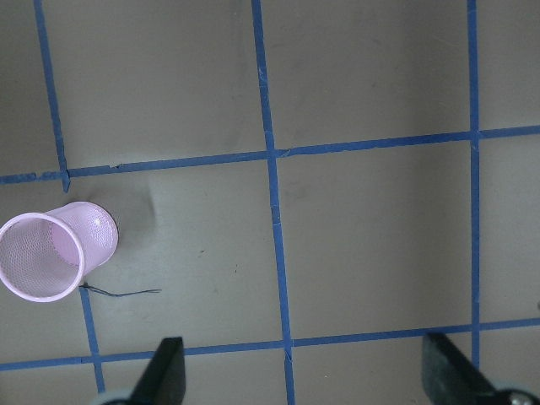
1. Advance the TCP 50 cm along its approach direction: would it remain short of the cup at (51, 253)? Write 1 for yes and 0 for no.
0
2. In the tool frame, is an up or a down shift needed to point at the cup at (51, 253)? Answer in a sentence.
In gripper coordinates, the vertical direction toward the cup at (51, 253) is down.
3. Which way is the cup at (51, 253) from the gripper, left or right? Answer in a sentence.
With the gripper as reference, the cup at (51, 253) sits to the left.
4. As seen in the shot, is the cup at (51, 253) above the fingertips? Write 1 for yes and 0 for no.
1.
